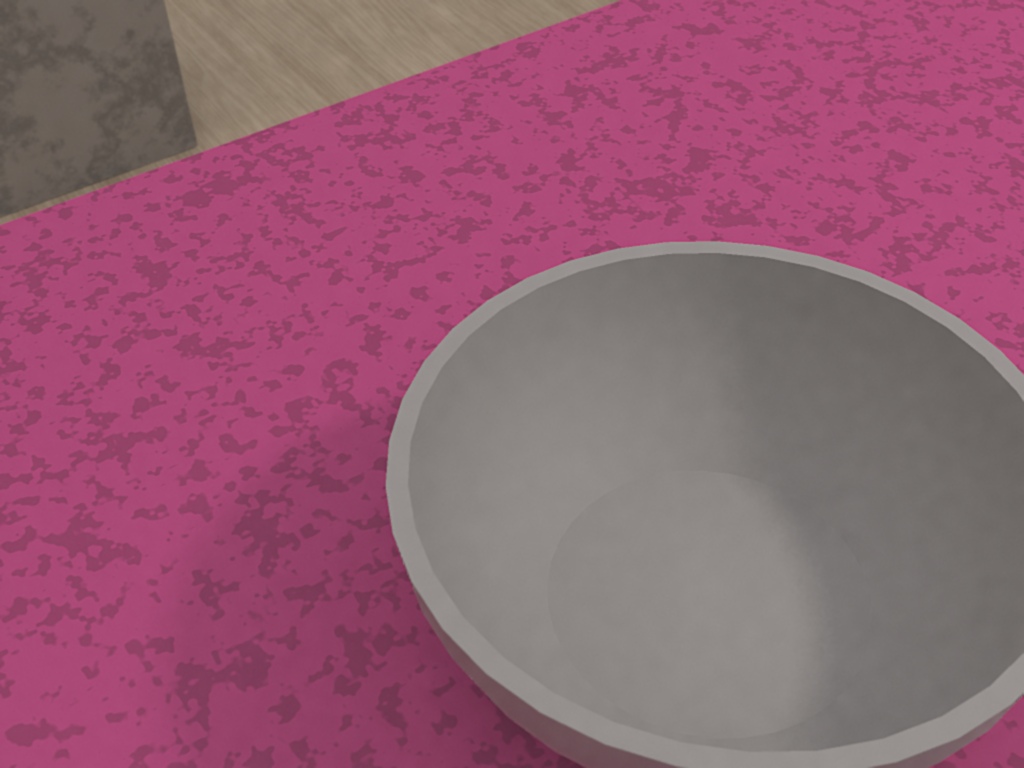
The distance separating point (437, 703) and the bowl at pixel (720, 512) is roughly 2 inches.
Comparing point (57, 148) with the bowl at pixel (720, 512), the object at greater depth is point (57, 148).
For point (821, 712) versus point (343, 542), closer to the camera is point (821, 712).
